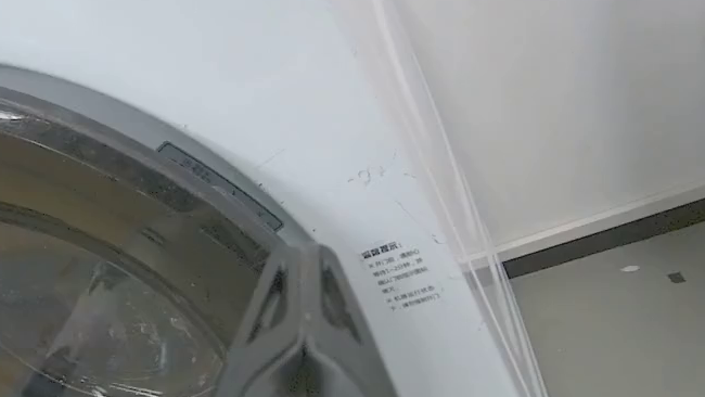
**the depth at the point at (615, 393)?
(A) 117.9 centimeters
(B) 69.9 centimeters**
B

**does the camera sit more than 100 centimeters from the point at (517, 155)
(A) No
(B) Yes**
A

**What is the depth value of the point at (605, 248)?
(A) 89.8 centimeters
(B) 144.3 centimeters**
A

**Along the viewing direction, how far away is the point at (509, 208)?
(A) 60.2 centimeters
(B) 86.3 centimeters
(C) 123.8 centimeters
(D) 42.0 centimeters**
B

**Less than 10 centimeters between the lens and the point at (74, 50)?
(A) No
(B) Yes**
A

